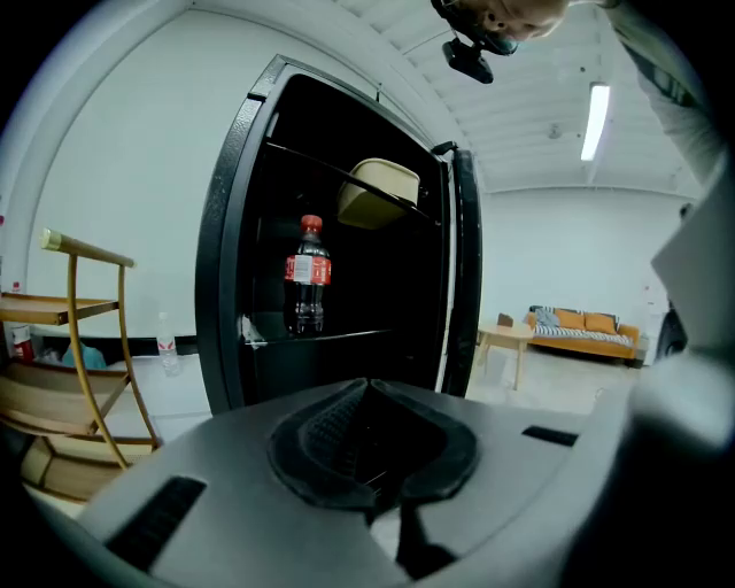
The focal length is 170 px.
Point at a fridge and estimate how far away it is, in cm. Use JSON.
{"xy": [369, 333], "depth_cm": 27.5}
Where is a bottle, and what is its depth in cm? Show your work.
Position in the image: (307, 268)
Edge pixels: (285, 273), (330, 275)
Size in pixels = √((330 - 285)² + (275 - 273)²) = 45 px
Real size ≈ 5.9 cm
Distance = focal length × real size / size in pixels = 170 × 5.9 / 45 = 22.3 cm
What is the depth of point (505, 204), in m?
2.533
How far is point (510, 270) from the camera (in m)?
2.584
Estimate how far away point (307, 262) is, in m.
0.211
